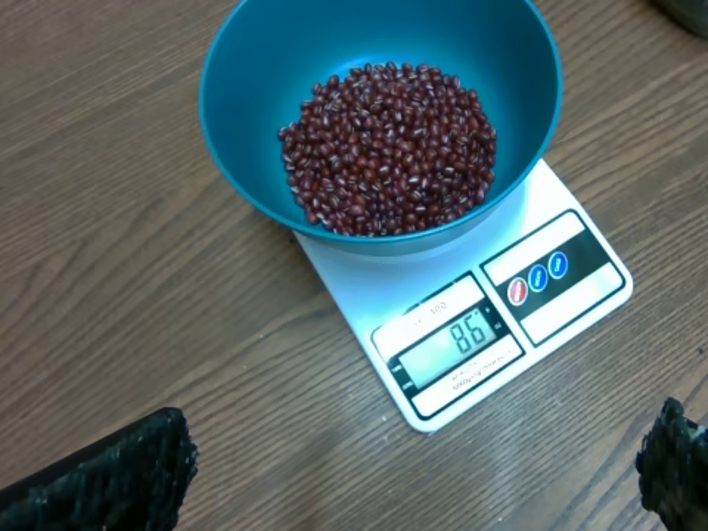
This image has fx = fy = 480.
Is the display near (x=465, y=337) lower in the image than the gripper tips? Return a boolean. False.
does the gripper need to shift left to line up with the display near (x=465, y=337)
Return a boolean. false
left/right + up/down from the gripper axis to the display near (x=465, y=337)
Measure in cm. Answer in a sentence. The alignment correction needed for the display near (x=465, y=337) in gripper coordinates is 2.2 cm right and 7.9 cm down.
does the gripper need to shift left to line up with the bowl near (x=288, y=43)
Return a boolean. true
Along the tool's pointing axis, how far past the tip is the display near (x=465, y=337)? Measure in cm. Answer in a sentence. Measured along the approach axis, the fingertips are short of the display near (x=465, y=337) by 15.1 cm.
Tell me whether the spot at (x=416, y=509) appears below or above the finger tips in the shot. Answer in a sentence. In the shot, the spot at (x=416, y=509) is below the finger tips.
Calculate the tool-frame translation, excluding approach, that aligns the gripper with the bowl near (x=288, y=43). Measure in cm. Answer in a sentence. In the gripper's own frame, pointing the fingers straight at the bowl near (x=288, y=43) calls for a shift of 7.7 cm left and 6.7 cm up.
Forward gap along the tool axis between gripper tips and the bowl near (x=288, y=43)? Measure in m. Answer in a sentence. Moving straight along its axis, the tool tip reaches the level of the bowl near (x=288, y=43) after 0.221 m.
